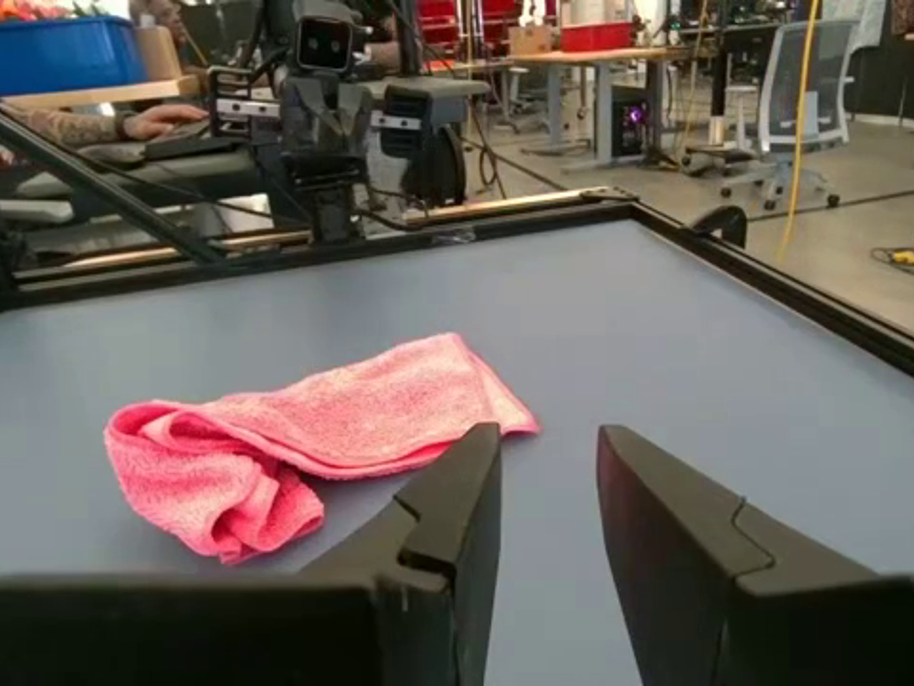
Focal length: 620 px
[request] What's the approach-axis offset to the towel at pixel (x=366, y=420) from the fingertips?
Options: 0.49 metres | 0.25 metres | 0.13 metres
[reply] 0.25 metres
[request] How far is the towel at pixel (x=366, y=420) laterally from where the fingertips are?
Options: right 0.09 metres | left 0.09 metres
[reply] left 0.09 metres
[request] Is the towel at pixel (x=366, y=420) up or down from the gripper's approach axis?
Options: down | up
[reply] down
